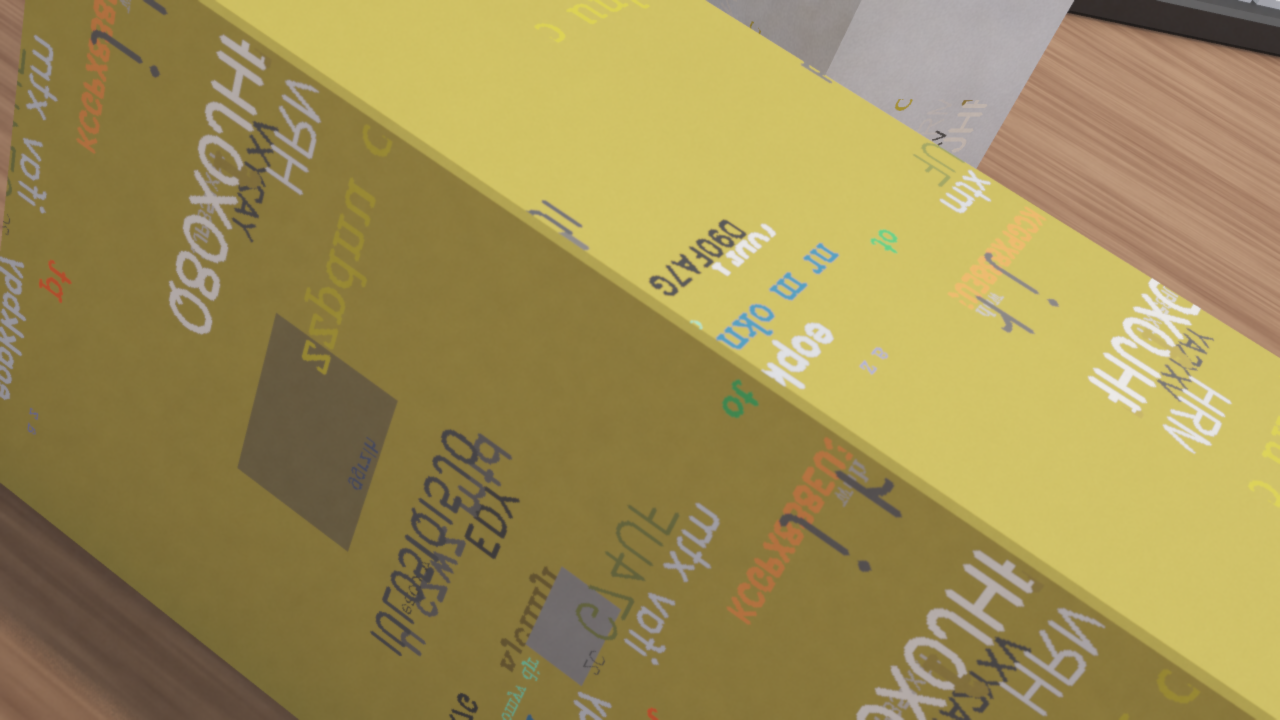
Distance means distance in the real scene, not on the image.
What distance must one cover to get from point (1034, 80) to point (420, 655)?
0.334m

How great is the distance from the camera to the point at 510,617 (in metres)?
0.204

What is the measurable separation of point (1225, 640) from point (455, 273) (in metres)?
0.091

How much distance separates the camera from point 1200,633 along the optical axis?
6.31 inches

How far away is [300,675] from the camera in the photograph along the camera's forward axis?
0.234 m

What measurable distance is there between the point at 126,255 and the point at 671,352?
0.271 feet

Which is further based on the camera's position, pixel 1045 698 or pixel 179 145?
pixel 179 145

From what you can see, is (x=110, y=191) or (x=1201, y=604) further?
(x=110, y=191)

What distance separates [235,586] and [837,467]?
10.5 cm

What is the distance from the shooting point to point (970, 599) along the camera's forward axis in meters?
0.166

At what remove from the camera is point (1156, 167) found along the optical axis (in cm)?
47.3

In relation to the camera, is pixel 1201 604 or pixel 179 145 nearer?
pixel 1201 604

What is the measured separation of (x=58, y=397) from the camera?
234mm

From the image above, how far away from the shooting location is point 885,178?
20.5 cm

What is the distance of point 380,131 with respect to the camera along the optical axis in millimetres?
179

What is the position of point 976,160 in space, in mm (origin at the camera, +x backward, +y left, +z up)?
(-430, -90, 54)

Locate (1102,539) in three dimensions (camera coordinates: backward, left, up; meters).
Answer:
(-0.166, -0.048, -0.019)

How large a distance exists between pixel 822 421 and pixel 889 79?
24.0 cm

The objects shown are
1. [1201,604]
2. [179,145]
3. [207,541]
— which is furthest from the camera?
[207,541]

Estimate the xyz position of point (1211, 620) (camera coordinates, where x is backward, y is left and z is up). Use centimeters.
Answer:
(-16.2, -5.8, -2.6)

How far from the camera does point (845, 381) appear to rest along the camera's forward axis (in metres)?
0.171

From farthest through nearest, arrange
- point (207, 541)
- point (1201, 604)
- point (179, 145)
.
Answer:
point (207, 541) > point (179, 145) > point (1201, 604)
